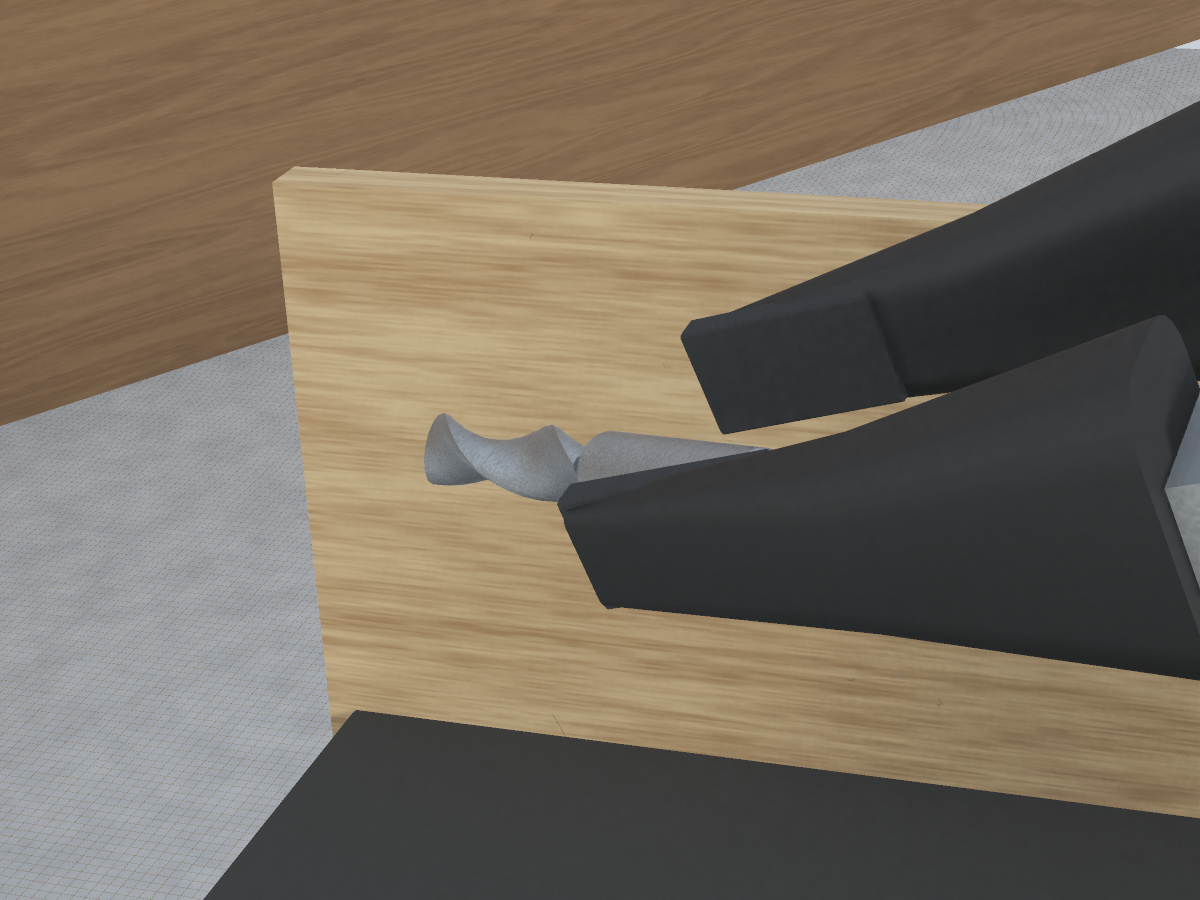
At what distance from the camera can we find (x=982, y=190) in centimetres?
392.5

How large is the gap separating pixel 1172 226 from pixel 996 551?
76 millimetres

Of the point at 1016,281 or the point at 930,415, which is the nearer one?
the point at 930,415

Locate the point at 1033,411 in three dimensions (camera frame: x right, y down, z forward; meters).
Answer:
(0.054, -0.005, 0.298)

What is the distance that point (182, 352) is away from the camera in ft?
11.084

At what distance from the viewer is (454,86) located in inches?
139.92

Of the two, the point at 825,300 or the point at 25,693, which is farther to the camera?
the point at 25,693

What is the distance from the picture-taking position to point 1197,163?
0.351 metres

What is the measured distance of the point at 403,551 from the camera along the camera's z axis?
95.6 cm

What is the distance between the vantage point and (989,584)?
31.0 cm

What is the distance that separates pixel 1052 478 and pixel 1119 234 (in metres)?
0.077

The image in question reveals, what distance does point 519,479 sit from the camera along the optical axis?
0.399 meters

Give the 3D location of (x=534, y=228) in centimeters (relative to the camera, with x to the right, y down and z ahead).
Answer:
(-2.4, -8.1, 87.9)

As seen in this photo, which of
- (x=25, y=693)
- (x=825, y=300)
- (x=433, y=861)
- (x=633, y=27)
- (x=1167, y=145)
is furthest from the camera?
(x=633, y=27)

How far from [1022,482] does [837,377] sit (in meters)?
0.095

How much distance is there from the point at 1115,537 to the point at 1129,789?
2.061ft

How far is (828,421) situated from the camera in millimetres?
873

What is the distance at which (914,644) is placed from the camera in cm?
90.0

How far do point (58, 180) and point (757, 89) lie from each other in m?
1.278

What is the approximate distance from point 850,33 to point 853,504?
383.7cm

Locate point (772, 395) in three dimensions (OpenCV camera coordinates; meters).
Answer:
(0.029, -0.009, 0.397)

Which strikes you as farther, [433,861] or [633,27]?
[633,27]

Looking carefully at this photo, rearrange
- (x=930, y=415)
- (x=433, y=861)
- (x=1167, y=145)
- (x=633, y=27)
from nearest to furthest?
(x=930, y=415)
(x=1167, y=145)
(x=433, y=861)
(x=633, y=27)
